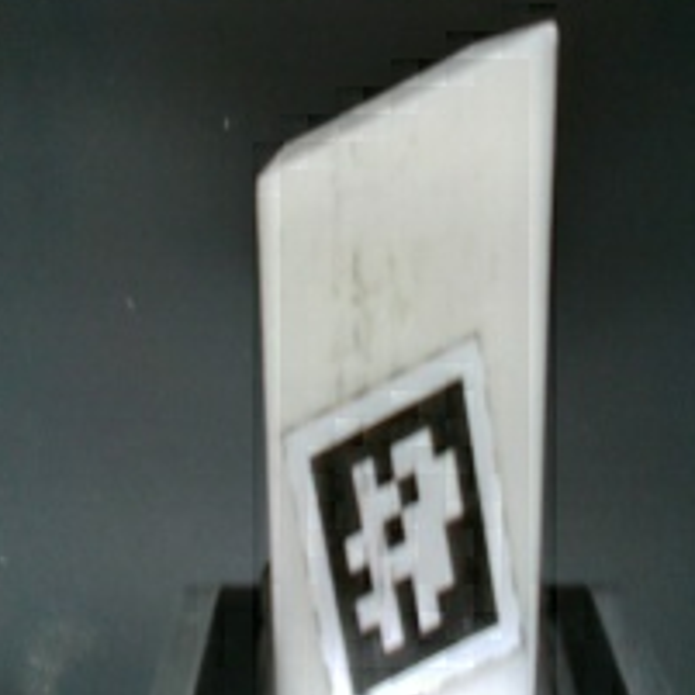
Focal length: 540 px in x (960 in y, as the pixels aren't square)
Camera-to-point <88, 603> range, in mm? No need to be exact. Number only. 130
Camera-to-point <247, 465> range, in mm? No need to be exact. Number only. 124
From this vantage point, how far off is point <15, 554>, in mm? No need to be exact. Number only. 128
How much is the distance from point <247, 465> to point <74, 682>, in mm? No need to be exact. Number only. 52
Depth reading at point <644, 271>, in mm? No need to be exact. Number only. 115
